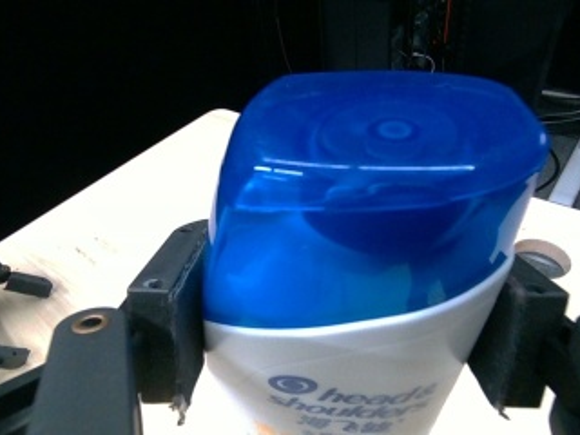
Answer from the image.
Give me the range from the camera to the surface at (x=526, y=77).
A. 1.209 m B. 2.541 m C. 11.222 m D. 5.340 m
A

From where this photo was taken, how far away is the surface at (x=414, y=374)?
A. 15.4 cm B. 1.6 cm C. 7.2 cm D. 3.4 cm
C

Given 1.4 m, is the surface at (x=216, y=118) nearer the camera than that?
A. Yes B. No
A

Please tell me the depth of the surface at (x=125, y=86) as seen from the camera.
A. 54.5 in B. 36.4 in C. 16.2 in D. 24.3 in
B

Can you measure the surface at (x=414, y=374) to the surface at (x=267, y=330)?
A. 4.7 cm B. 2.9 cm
B

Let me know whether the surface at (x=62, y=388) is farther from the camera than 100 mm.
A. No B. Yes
A

